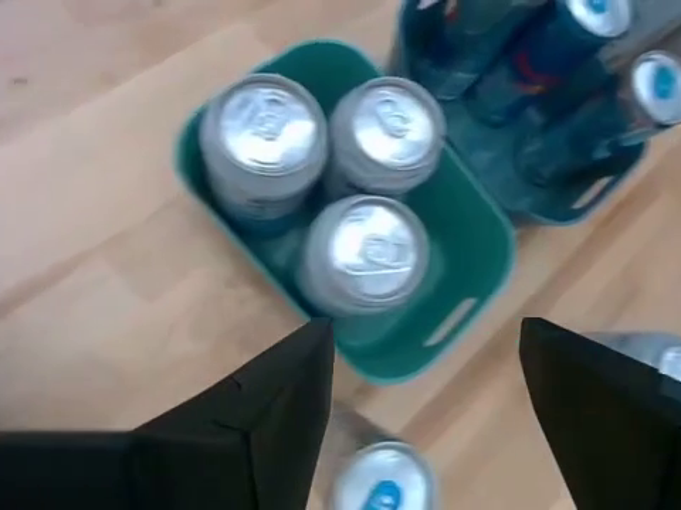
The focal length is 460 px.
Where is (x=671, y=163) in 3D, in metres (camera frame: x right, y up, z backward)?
(0.349, 0.097, -0.451)

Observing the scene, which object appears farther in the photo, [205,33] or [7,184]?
[205,33]

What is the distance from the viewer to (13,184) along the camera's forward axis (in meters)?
0.320

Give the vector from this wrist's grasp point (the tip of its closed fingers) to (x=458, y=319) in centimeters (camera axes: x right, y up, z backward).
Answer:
(6.6, -2.7, -21.7)

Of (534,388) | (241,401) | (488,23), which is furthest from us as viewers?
(488,23)

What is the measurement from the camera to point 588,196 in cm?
35.7

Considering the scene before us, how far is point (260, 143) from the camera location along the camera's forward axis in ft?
0.764

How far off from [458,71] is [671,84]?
0.487 ft

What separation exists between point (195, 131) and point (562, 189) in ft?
1.005

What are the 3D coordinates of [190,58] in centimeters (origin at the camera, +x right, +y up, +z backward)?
(-11.2, 14.9, -35.8)

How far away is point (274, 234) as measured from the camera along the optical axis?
33.2cm

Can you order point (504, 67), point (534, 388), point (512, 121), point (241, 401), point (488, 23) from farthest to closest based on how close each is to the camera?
point (512, 121)
point (504, 67)
point (488, 23)
point (534, 388)
point (241, 401)

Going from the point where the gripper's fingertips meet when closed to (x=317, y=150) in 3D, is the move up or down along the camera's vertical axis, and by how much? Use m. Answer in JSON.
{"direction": "up", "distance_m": 0.075}

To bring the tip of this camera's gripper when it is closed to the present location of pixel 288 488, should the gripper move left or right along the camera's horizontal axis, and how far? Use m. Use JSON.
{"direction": "left", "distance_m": 0.029}

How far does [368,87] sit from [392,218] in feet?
0.246

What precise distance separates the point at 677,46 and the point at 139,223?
452mm

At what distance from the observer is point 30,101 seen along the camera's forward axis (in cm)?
33.0

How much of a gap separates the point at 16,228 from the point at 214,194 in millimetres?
141

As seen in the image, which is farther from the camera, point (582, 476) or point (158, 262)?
point (158, 262)

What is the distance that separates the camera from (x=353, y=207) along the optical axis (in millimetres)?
240

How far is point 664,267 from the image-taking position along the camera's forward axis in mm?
428

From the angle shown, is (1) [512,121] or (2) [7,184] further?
(1) [512,121]

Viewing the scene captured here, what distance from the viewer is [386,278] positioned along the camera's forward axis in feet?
0.773

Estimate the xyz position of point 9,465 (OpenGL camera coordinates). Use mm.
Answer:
(-25, -16, -36)

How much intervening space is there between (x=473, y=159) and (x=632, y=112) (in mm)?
134

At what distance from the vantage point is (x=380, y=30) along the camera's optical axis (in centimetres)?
39.9

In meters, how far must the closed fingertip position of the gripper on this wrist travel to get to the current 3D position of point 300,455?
0.040
